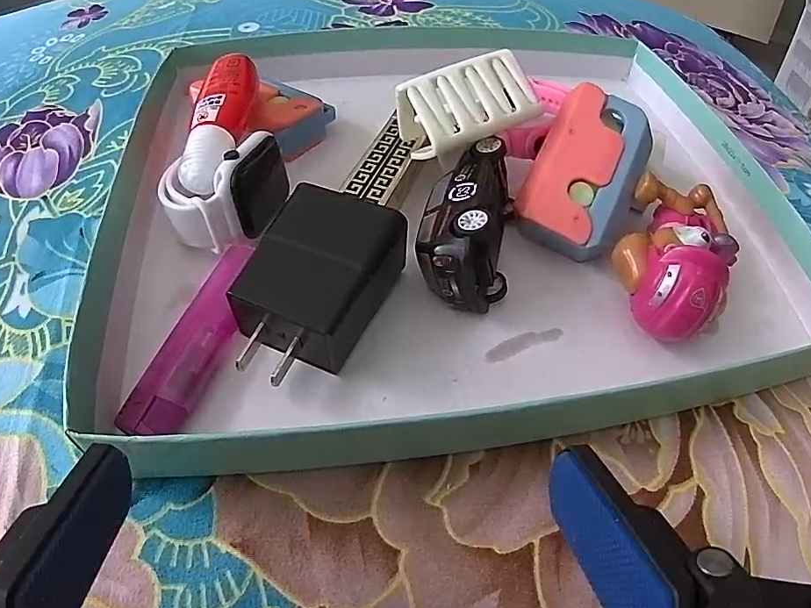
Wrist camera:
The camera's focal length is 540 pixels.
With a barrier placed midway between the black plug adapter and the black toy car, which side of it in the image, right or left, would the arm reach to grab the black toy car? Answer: right
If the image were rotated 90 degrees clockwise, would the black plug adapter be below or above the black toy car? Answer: above
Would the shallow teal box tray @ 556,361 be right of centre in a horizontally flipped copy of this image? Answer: no
